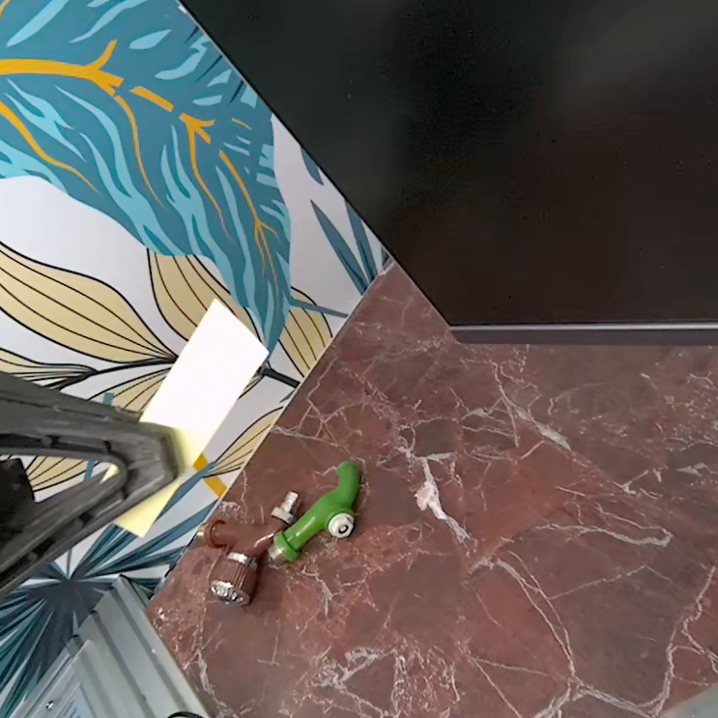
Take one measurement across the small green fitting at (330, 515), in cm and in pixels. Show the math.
Actual size ~ 9.4 cm
Endpoints: (288, 563), (360, 483)
Size in pixels = sqrt((360 - 288)**2 + (563 - 483)**2) = 108 px
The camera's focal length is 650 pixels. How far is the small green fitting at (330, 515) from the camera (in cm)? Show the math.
Distance from the camera = focal length * actual size / size in pixels = 650 * 9.4 / 108 = 56.6 cm
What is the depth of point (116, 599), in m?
0.71
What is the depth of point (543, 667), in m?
0.43
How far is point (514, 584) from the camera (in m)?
0.47
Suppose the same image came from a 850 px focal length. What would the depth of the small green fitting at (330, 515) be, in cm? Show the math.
Distance from the camera = focal length * actual size / size in pixels = 850 * 9.4 / 108 = 74.0 cm
